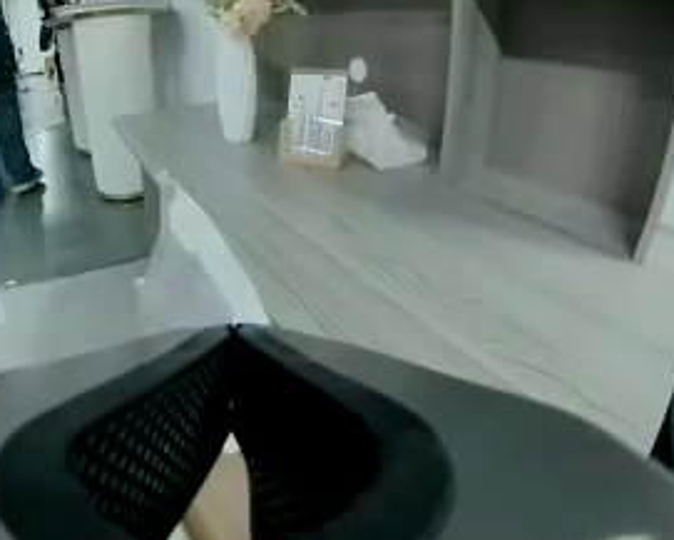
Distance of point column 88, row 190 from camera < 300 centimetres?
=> yes
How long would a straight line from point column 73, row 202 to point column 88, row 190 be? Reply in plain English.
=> Between point column 73, row 202 and point column 88, row 190, the distance is 115 millimetres.
